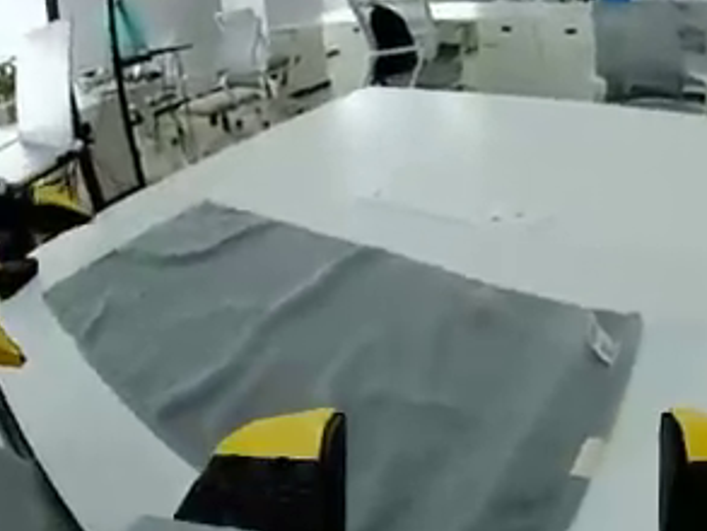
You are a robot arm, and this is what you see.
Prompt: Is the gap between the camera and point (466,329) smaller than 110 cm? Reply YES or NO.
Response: YES

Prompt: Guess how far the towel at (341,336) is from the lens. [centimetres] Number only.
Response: 50.4

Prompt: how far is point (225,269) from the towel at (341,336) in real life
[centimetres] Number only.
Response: 22.5

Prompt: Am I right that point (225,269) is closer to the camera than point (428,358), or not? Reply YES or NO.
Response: NO

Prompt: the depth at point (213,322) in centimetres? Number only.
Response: 56.0

